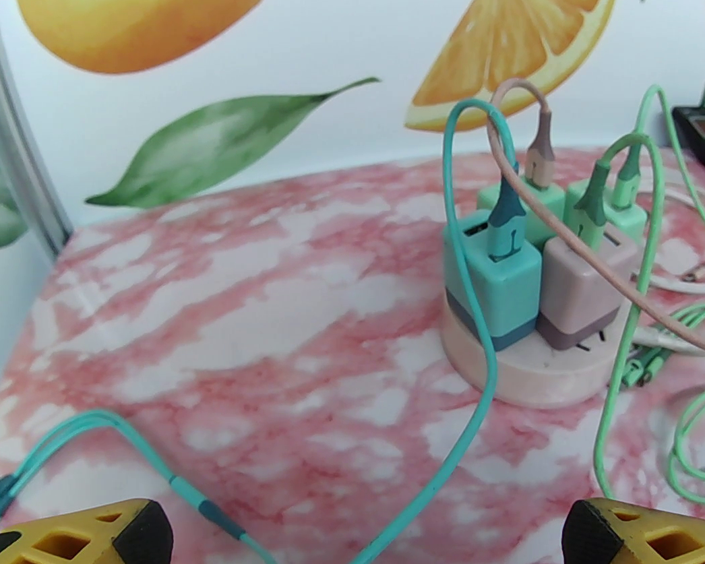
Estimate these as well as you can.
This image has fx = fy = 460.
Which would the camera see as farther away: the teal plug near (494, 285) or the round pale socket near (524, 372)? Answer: the round pale socket
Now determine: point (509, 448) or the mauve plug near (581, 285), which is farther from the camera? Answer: point (509, 448)
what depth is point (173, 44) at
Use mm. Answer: 334 mm
